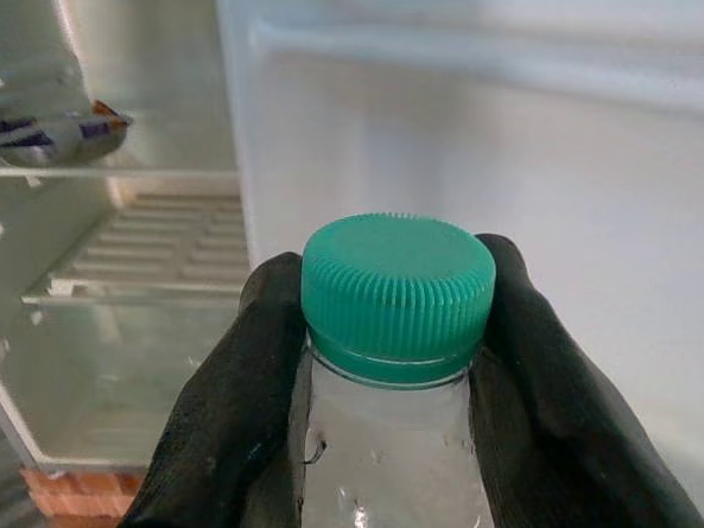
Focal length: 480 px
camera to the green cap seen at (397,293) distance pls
about 6.5 centimeters
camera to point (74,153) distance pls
about 50.3 centimeters
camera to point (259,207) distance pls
about 26.2 centimeters
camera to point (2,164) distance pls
about 50.1 centimeters
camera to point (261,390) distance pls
about 6.0 centimeters
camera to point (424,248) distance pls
about 7.6 centimeters
